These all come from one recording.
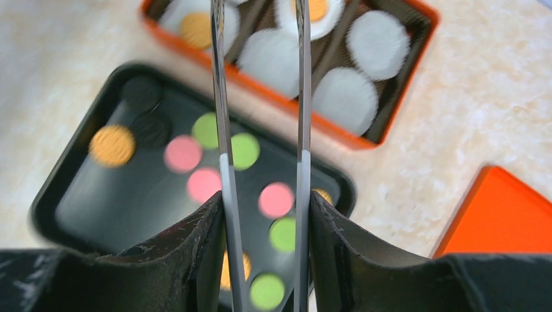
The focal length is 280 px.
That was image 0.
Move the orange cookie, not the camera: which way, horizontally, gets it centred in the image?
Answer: Right
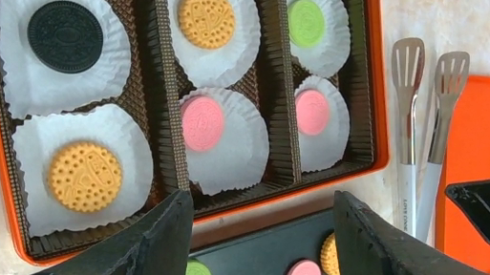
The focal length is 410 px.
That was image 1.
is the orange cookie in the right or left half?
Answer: Left
